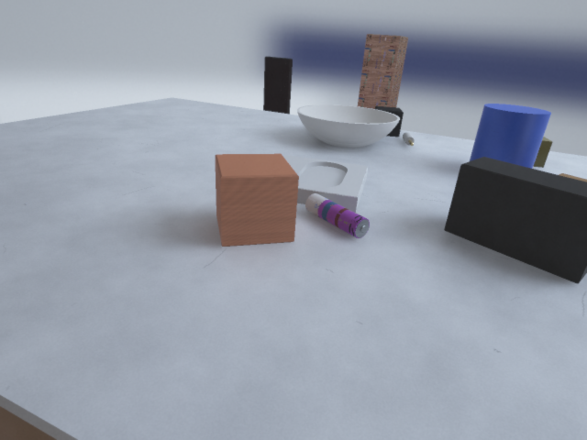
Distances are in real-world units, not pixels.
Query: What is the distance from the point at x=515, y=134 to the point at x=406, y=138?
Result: 0.149 meters.
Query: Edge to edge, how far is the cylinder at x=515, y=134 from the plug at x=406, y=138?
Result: 0.077 meters.
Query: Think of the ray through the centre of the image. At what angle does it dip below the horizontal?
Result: 25°.
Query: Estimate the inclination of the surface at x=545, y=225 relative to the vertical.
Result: 0°.
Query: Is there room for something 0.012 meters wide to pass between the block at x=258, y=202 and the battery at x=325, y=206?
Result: Yes.
